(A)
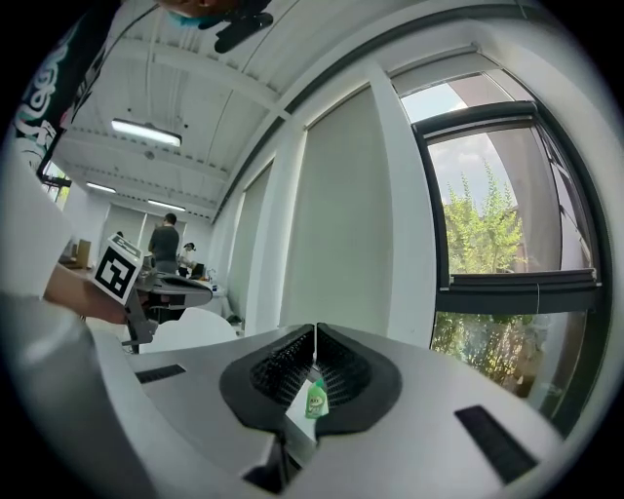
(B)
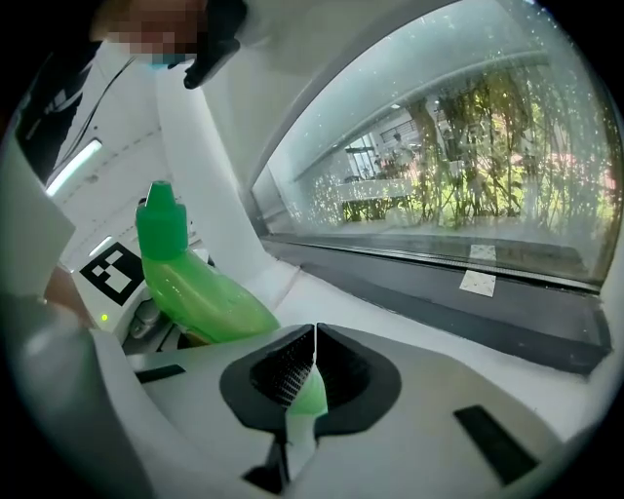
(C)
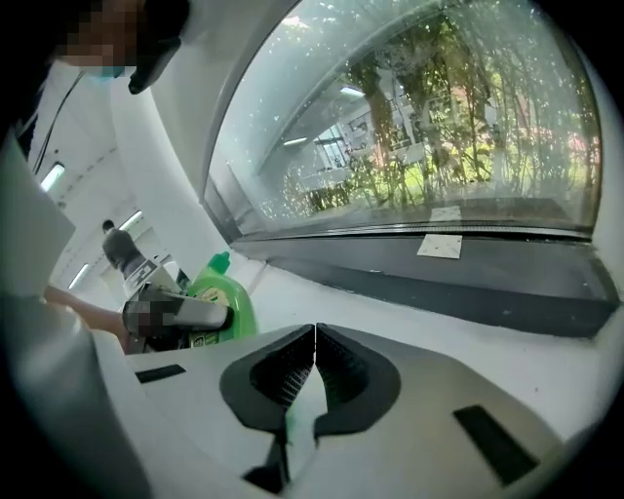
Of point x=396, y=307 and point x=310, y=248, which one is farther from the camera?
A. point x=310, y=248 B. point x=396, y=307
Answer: A.
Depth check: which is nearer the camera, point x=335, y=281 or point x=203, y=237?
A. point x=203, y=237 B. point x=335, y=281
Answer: B.
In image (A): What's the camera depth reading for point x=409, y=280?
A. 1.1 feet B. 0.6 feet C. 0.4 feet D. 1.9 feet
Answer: A.
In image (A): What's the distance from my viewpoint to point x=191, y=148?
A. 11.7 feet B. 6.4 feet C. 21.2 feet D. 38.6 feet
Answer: B.
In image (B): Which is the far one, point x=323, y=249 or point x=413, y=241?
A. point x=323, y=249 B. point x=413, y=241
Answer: A.
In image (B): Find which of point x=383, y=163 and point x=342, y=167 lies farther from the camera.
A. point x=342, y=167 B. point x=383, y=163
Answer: A.
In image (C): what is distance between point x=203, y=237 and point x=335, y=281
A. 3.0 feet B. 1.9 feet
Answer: B.
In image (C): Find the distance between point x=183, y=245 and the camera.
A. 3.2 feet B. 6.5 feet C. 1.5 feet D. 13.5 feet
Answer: C.
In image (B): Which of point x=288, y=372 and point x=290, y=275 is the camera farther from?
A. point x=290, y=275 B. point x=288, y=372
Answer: A.
